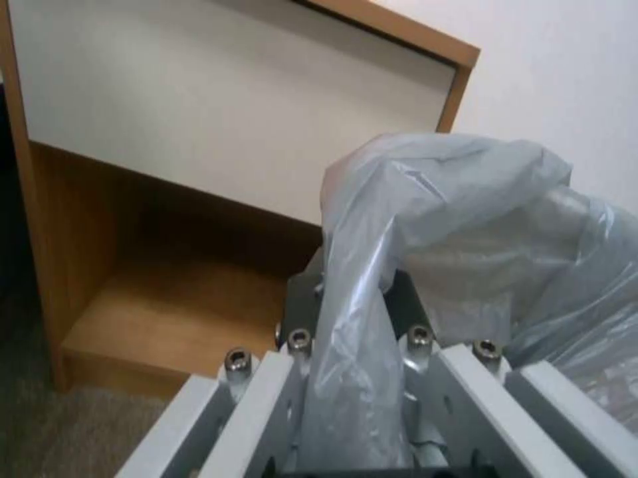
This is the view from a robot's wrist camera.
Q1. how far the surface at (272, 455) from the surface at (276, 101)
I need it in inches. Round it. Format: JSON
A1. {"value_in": 10}

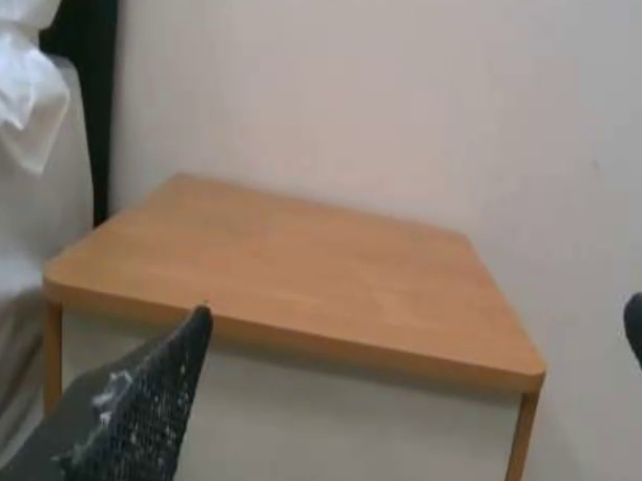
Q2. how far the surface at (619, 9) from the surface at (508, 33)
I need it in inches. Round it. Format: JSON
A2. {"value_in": 6}

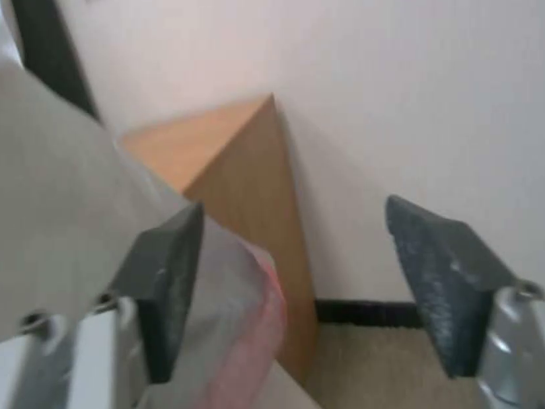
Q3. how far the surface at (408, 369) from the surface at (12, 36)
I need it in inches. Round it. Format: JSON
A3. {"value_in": 37}

